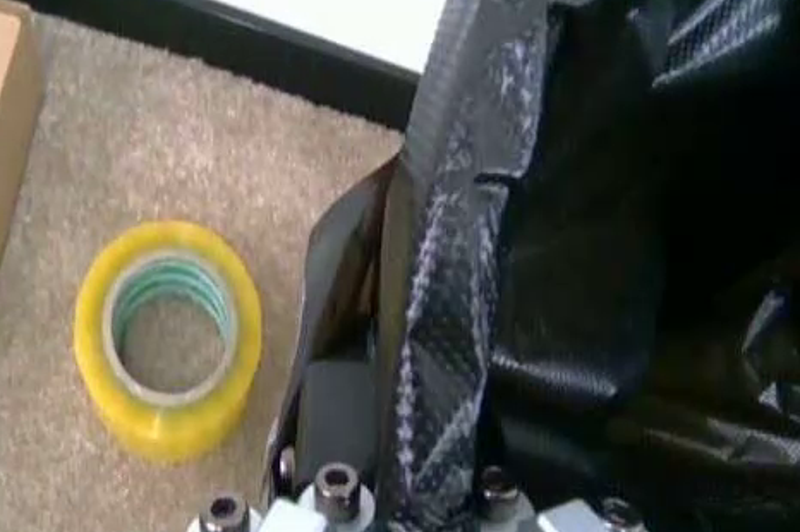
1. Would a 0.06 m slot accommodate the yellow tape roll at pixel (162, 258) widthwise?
No.
